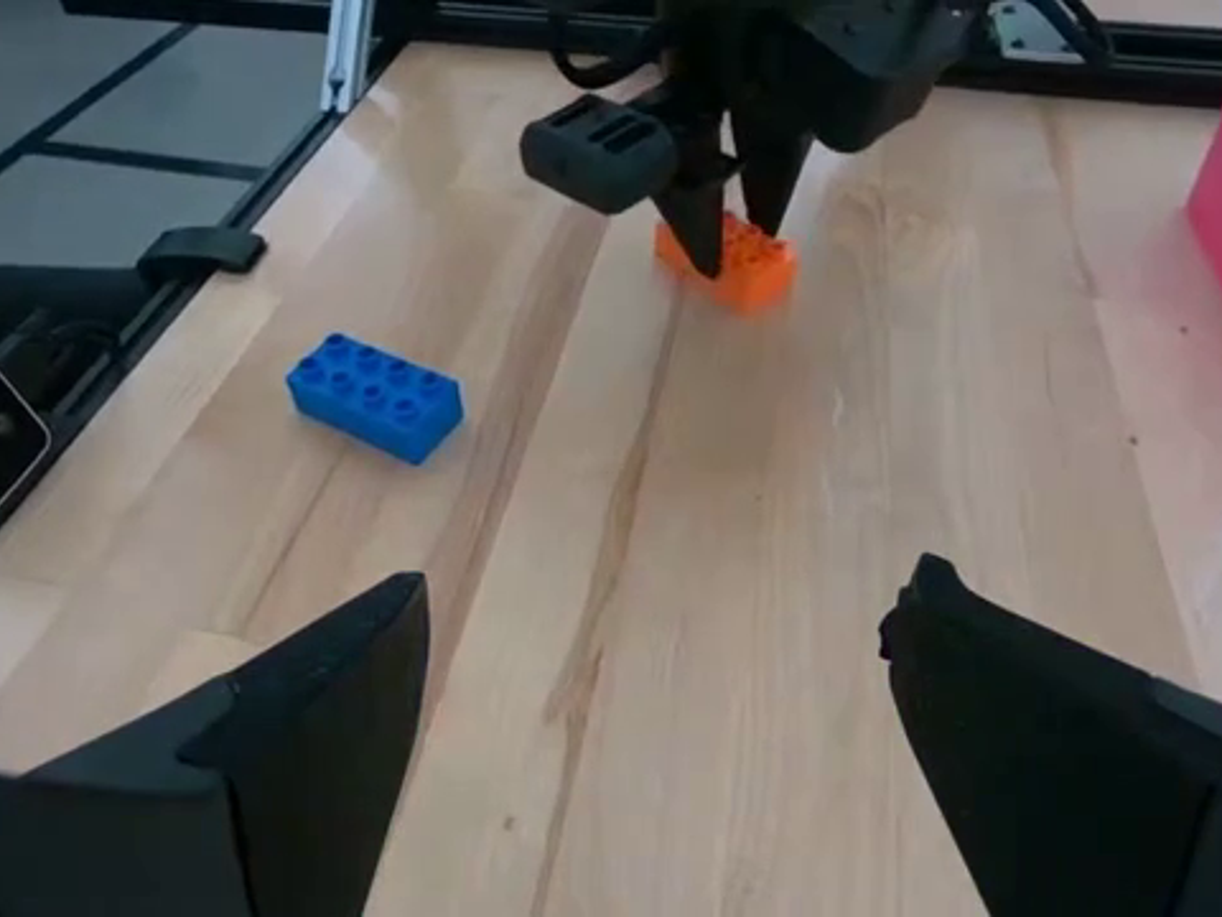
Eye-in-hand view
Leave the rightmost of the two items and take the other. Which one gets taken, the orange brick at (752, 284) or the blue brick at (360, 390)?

the blue brick

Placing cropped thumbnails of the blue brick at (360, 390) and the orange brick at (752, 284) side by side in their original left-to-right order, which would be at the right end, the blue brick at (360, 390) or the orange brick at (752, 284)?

the orange brick

